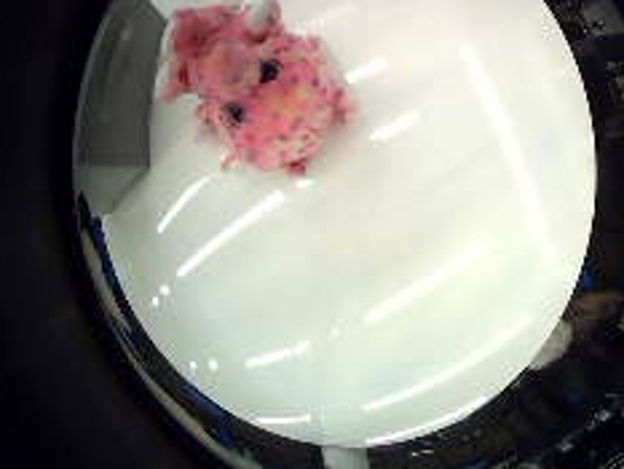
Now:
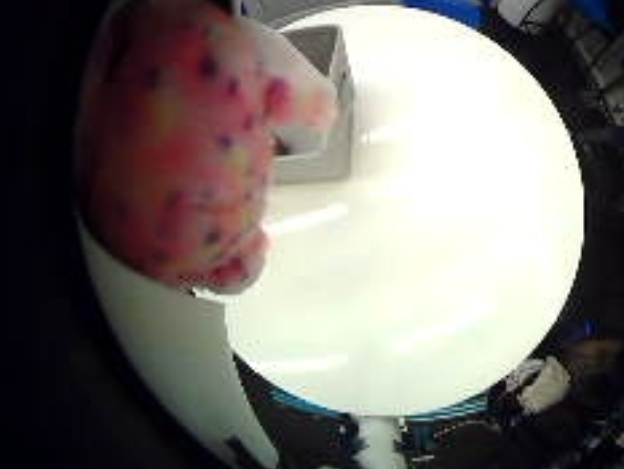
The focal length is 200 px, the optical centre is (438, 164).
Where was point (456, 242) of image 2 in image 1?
[304, 258]
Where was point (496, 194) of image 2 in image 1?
[385, 126]
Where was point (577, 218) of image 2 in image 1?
[583, 156]
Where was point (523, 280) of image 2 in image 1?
[483, 300]
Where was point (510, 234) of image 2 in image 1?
[436, 219]
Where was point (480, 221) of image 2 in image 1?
[350, 201]
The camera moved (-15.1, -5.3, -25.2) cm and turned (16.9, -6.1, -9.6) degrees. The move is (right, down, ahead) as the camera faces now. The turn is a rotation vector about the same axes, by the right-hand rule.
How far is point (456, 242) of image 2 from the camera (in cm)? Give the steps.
Match in image 1: (304, 258)
Lens distortion: too large to triangulate
Estimated depth ≈ 37.8 cm
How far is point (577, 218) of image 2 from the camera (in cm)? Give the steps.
Match in image 1: (583, 156)
Lens distortion: too large to triangulate
Estimated depth ≈ 45.6 cm
